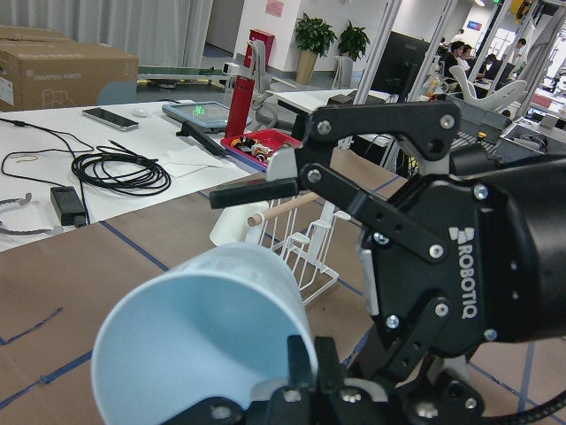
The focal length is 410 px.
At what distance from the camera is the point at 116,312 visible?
15.0 cm

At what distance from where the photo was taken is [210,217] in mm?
838

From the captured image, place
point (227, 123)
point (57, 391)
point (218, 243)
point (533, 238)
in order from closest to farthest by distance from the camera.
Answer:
point (533, 238)
point (57, 391)
point (218, 243)
point (227, 123)

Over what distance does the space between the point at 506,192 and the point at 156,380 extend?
15.8cm

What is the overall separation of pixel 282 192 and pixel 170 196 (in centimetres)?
89.9

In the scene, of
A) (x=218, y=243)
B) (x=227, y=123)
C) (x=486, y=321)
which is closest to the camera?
(x=486, y=321)

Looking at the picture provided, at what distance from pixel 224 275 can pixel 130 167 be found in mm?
1013

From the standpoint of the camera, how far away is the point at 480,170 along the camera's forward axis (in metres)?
0.180

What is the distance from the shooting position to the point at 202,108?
157.0cm

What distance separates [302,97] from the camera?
2324 mm

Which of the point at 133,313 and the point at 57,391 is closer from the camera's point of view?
the point at 133,313

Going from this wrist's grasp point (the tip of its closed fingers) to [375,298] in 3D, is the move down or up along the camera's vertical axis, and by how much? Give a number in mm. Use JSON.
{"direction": "up", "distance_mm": 22}

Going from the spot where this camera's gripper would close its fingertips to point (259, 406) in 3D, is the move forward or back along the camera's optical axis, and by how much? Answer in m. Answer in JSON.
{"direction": "back", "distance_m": 0.044}

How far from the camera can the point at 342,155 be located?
139.3 centimetres

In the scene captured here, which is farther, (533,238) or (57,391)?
(57,391)

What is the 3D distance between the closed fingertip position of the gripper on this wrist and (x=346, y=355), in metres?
0.484

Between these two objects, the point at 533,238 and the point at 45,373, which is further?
the point at 45,373

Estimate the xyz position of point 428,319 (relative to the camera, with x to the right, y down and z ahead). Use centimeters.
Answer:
(5.9, 4.3, 16.8)

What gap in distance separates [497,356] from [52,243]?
761 millimetres

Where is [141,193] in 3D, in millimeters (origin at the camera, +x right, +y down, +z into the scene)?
(-347, -50, 987)

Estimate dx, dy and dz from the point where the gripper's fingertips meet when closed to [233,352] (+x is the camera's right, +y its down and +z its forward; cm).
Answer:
(-3.7, 1.0, 3.9)

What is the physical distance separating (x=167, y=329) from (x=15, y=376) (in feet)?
1.264

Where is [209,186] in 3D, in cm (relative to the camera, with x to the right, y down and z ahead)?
(-20.7, -7.6, 111.7)

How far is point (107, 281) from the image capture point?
61.0 centimetres

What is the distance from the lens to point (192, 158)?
123.1 cm

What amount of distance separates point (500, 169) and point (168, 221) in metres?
0.686

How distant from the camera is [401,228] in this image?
0.163 metres
